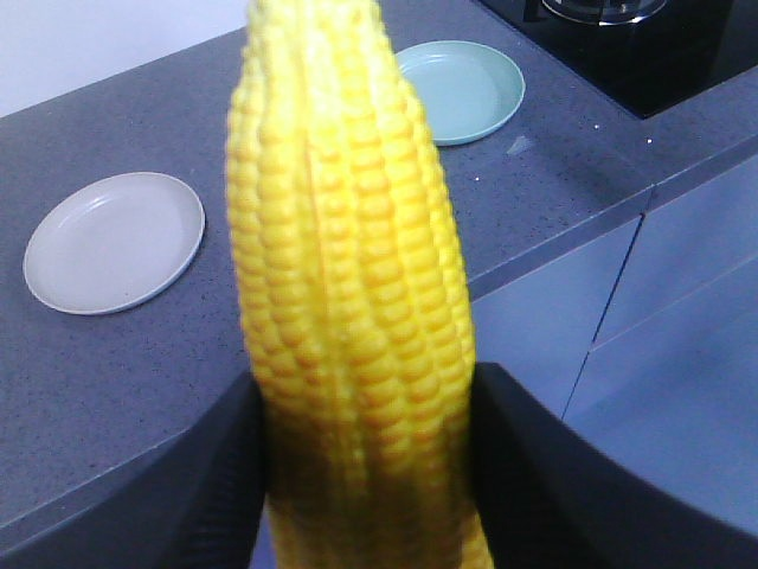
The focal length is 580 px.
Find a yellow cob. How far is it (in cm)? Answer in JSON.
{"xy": [349, 273], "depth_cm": 9.4}
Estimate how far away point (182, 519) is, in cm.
7.1
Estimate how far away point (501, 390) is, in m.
0.10
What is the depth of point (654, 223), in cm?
69.5
